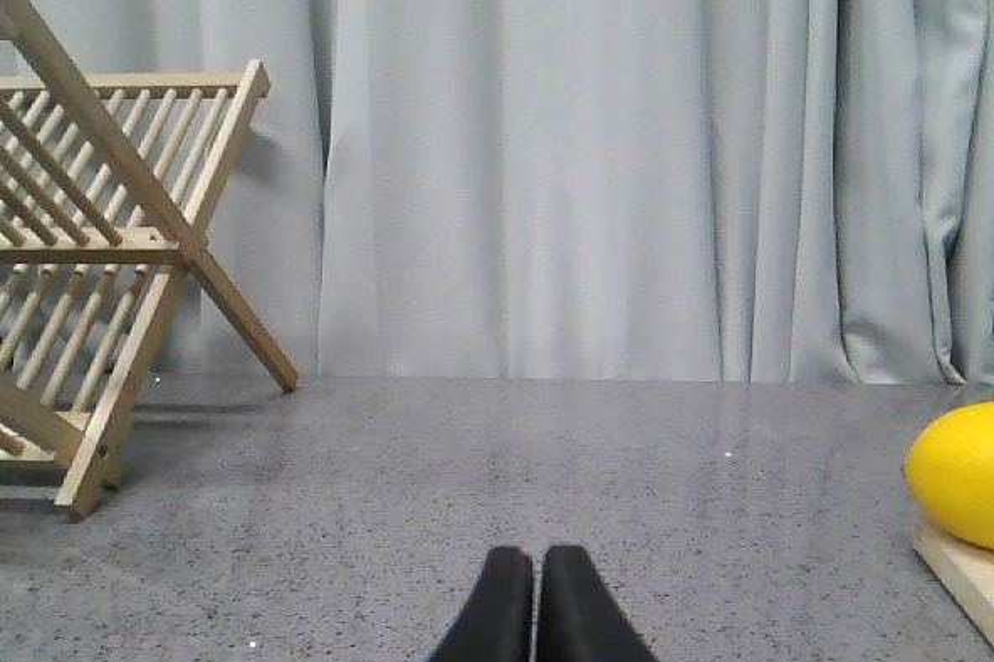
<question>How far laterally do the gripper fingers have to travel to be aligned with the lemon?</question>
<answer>right by 0.19 m</answer>
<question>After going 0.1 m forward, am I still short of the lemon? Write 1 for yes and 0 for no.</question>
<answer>1</answer>
